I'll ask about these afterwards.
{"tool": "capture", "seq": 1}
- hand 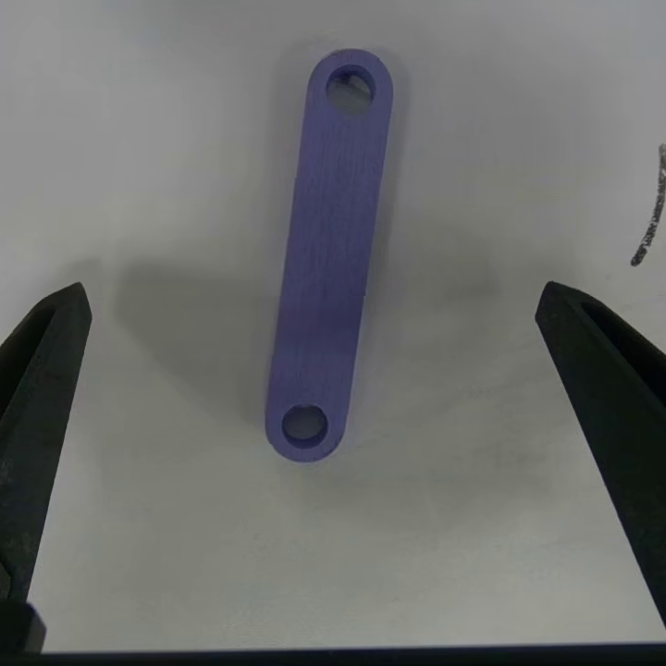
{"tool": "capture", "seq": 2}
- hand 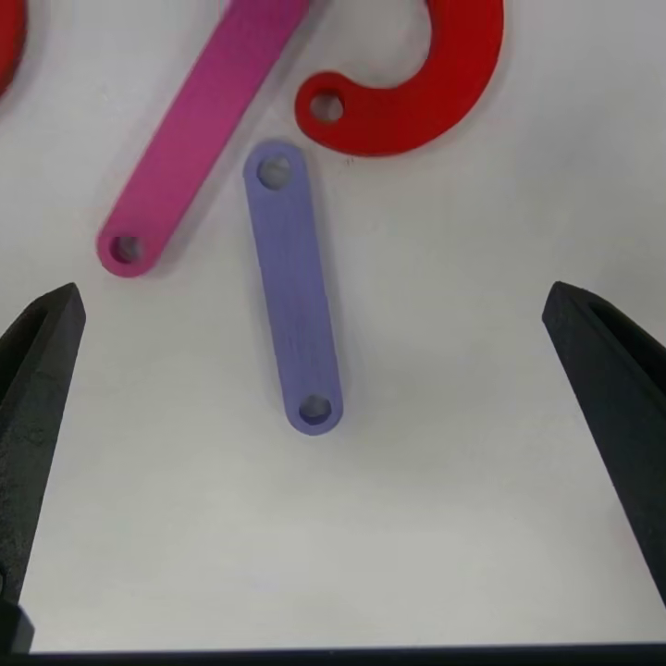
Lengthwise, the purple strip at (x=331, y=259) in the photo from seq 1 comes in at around 8.8 centimetres.
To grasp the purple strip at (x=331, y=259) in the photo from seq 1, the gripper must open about 1.8 centimetres.
